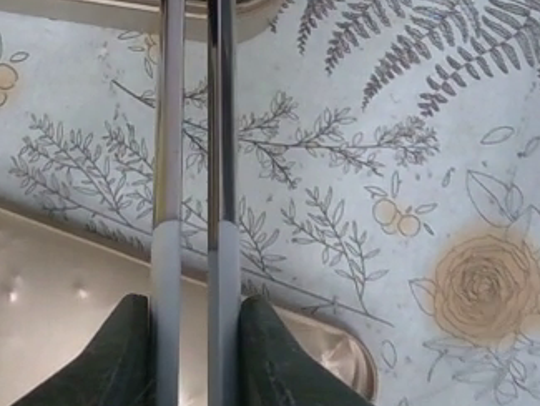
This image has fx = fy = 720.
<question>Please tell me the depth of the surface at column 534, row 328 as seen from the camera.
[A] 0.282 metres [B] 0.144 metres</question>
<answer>[A]</answer>
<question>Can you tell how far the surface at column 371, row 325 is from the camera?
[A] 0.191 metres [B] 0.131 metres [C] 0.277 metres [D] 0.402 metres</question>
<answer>[C]</answer>
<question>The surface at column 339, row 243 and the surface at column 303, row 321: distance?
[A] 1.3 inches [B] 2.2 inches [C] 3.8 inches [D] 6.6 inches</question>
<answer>[A]</answer>
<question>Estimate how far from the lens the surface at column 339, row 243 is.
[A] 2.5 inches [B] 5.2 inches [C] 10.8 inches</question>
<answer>[C]</answer>
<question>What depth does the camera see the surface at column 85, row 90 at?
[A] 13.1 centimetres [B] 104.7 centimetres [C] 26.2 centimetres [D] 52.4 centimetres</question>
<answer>[C]</answer>
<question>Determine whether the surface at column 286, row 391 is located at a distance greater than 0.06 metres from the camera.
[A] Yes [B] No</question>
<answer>[A]</answer>
